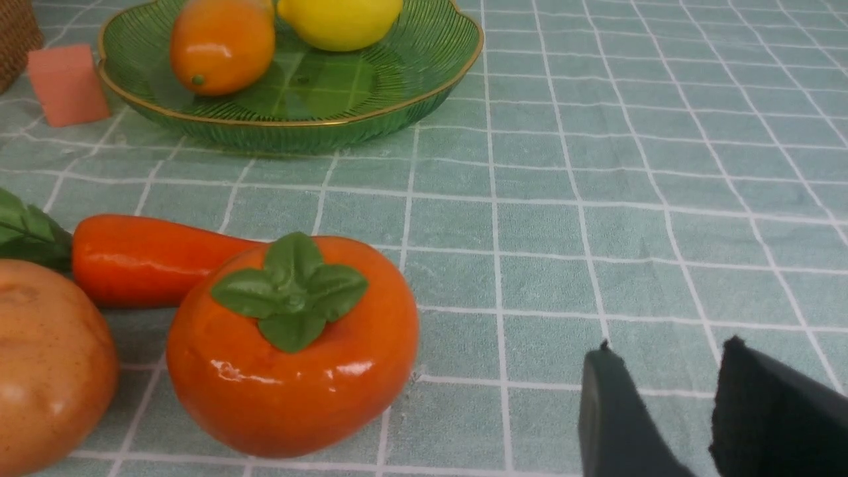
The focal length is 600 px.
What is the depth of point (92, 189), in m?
0.34
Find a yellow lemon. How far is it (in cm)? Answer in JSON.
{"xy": [340, 25], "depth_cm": 43.5}
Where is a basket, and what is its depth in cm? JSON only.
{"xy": [22, 37], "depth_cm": 43.0}
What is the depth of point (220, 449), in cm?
22.9
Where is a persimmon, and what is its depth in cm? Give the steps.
Pixel: (293, 335)
Edges: (191, 416), (400, 271)
Size in the image = √((400 - 191)² + (416 - 271)²) = 254 px
True size ≈ 8.8 cm
Depth = focal length · true size / size in the image = 600 · 8.8 / 254 = 20.8 cm
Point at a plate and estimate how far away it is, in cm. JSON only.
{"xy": [331, 100], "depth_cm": 41.4}
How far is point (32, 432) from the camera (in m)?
0.19
